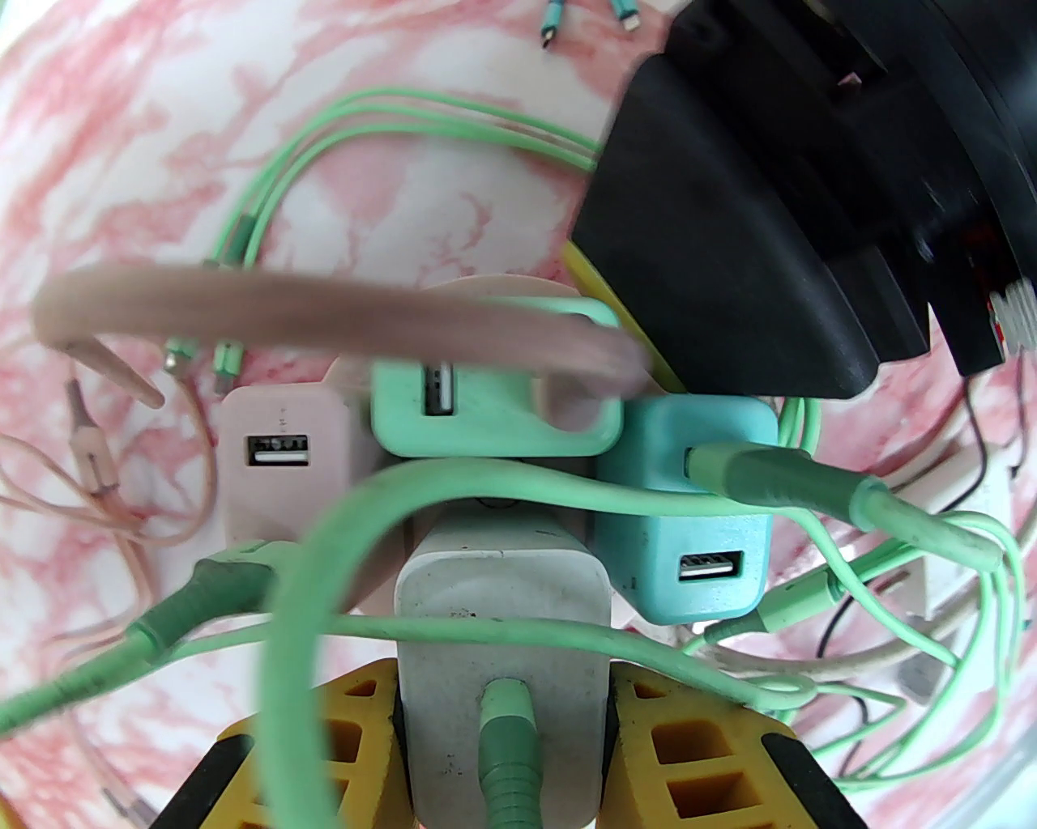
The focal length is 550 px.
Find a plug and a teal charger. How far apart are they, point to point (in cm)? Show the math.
Plug: pixel (444, 410), depth: about 7.9 cm
Teal charger: pixel (682, 571), depth: about 8.3 cm
Difference across the image: about 4.6 cm
Depth difference = 8.3 - 7.9 = 0.4 cm
Straight-line distance = sqrt(difference across the image^2 + depth difference^2) = sqrt(4.6^2 + 0.4^2) = 4.6 cm
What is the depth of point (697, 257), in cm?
7.8
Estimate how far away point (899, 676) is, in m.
0.16
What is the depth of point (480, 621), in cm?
6.8
